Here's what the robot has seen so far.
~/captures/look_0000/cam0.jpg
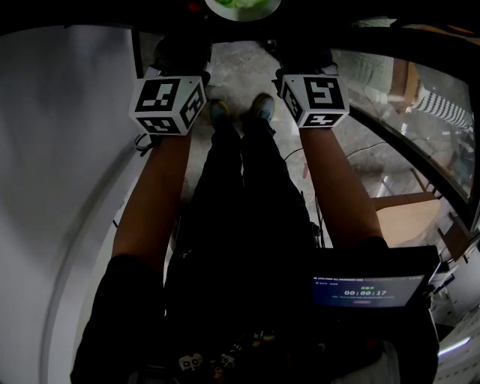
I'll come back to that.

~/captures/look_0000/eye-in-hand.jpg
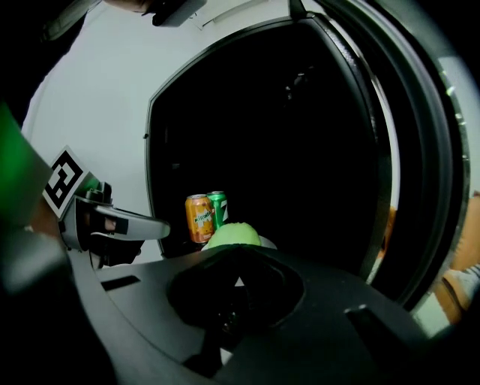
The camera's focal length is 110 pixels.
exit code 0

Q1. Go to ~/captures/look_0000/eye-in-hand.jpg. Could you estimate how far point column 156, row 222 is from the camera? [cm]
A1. About 14.3 centimeters.

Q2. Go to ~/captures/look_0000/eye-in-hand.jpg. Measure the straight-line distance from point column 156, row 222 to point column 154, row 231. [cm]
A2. About 1.6 centimeters.

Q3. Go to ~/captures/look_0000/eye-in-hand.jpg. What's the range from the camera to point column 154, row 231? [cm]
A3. About 14.1 centimeters.

